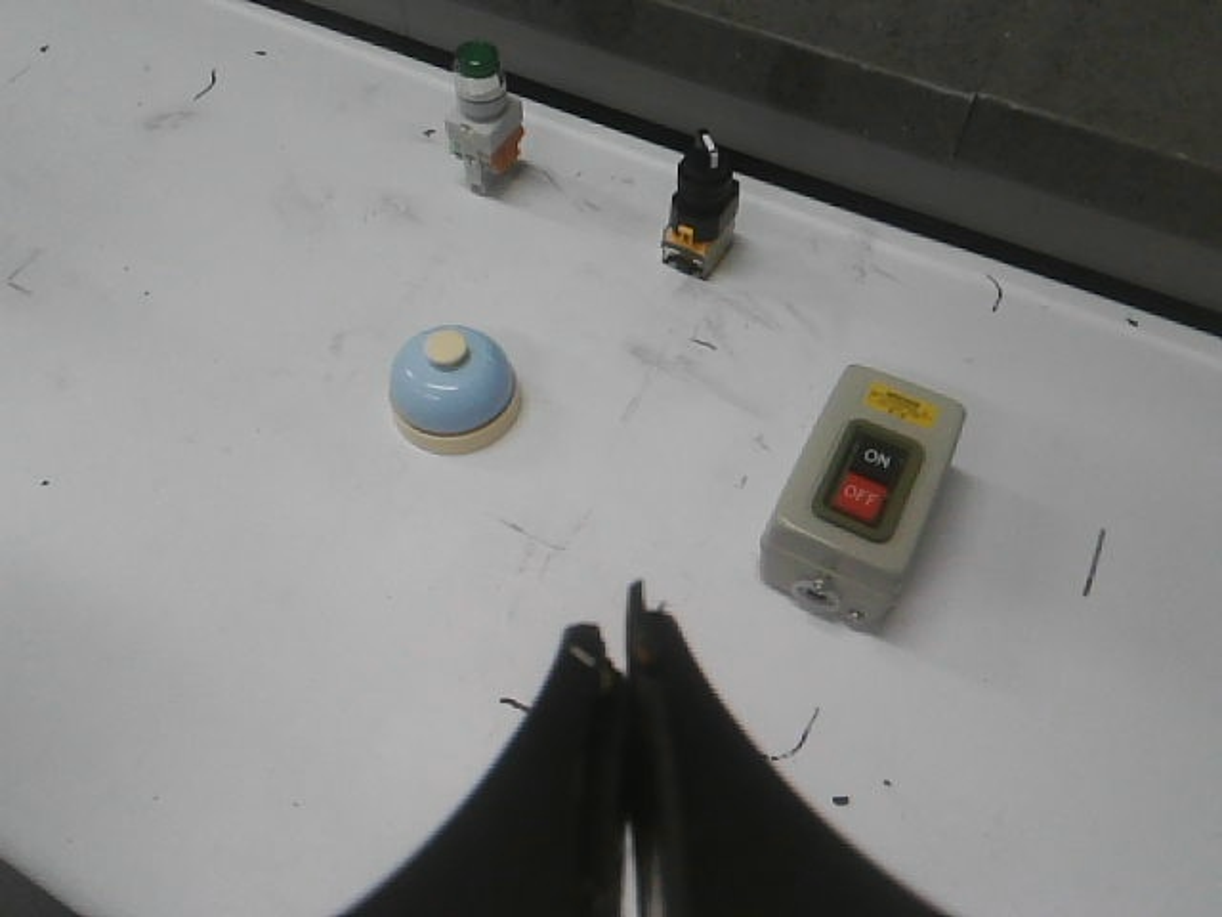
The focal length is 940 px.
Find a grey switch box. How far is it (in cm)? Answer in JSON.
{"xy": [837, 545], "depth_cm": 36.3}
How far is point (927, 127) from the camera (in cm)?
47.3
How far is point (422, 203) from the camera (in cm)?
54.7
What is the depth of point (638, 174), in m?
0.560
